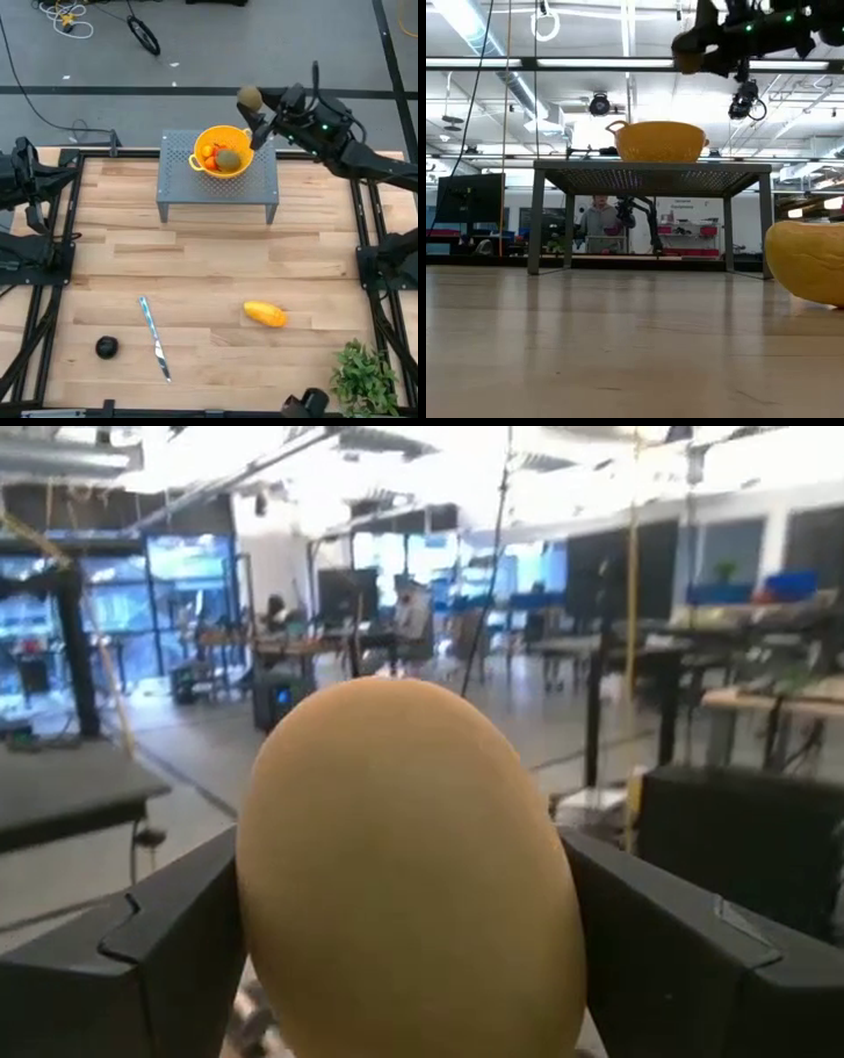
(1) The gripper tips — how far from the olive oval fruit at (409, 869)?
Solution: The olive oval fruit at (409, 869) is 2.9 cm away.
